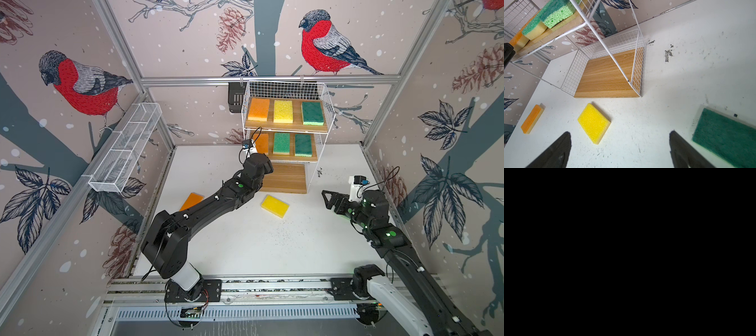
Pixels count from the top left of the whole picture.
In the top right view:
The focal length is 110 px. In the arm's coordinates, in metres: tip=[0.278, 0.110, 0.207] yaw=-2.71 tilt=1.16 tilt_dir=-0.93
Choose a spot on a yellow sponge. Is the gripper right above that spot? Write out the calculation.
Yellow sponge: pixel (594, 121)
Spot straight below the gripper: (658, 150)
Error right in the picture ~ -0.178 m
Error up in the picture ~ 0.078 m
Picture right, in the arm's axes = (cos(yaw), sin(yaw)) = (cos(-2.71), sin(-2.71)) = (-0.908, -0.418)
Picture up, in the arm's axes = (-sin(yaw), cos(yaw)) = (0.418, -0.908)
Move = error right * picture right + error up * picture up = -0.178 * (-0.908, -0.418) + 0.078 * (0.418, -0.908) = (0.194, 0.004) m
New position = tip + move = (0.278, 0.110) + (0.194, 0.004) = (0.472, 0.114) m
Distance to move = sqrt(0.194**2 + 0.004**2) = 0.194 m
Lined up (within 0.02 m)? 0.194 >= 0.02, so no
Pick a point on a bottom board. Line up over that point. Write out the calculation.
Bottom board: pixel (606, 75)
Spot straight below the gripper: (658, 150)
Error right in the picture ~ -0.143 m
Error up in the picture ~ 0.240 m
Picture right, in the arm's axes = (cos(yaw), sin(yaw)) = (cos(-2.71), sin(-2.71)) = (-0.908, -0.418)
Picture up, in the arm's axes = (-sin(yaw), cos(yaw)) = (0.418, -0.908)
Move = error right * picture right + error up * picture up = -0.143 * (-0.908, -0.418) + 0.240 * (0.418, -0.908) = (0.230, -0.158) m
New position = tip + move = (0.278, 0.110) + (0.230, -0.158) = (0.508, -0.048) m
Distance to move = sqrt(0.230**2 + (-0.158)**2) = 0.279 m
Lined up before the move (within 0.02 m)? 0.279 >= 0.02, so no
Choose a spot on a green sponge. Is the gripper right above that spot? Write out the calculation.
Green sponge: pixel (733, 139)
Spot straight below the gripper: (658, 150)
Error right in the picture ~ 0.131 m
Error up in the picture ~ 0.008 m
Picture right, in the arm's axes = (cos(yaw), sin(yaw)) = (cos(-2.71), sin(-2.71)) = (-0.908, -0.418)
Picture up, in the arm's axes = (-sin(yaw), cos(yaw)) = (0.418, -0.908)
Move = error right * picture right + error up * picture up = 0.131 * (-0.908, -0.418) + 0.008 * (0.418, -0.908) = (-0.116, -0.062) m
New position = tip + move = (0.278, 0.110) + (-0.116, -0.062) = (0.162, 0.048) m
Distance to move = sqrt((-0.116)**2 + (-0.062)**2) = 0.132 m
Lined up (within 0.02 m)? 0.132 >= 0.02, so no
